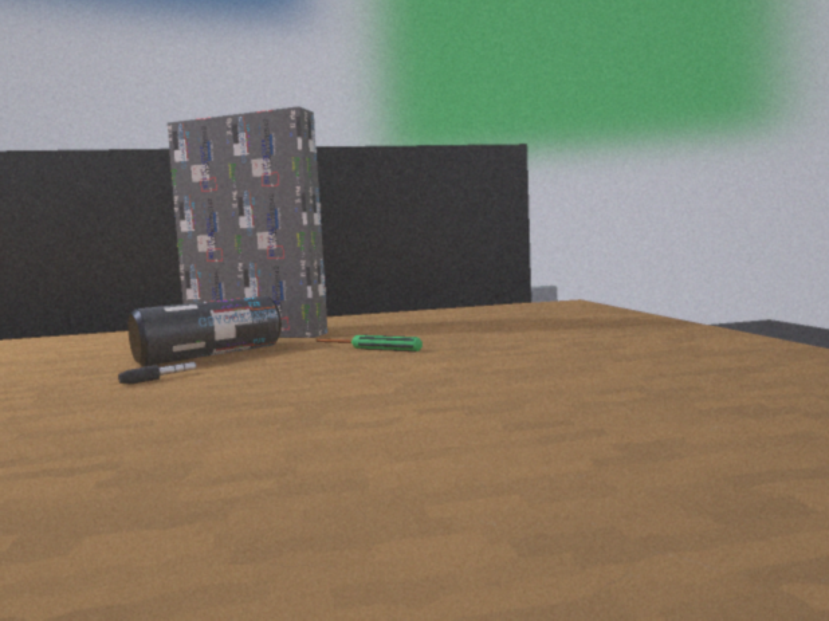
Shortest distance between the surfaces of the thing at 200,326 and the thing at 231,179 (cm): 3
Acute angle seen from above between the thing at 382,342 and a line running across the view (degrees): 27
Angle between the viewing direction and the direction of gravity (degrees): 83
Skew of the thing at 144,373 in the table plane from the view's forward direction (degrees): 52
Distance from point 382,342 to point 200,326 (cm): 17
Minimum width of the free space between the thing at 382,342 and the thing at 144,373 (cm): 13
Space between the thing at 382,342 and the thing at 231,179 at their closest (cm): 6
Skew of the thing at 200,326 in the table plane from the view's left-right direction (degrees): 38
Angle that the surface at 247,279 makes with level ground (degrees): 90
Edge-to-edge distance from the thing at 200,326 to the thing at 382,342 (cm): 4
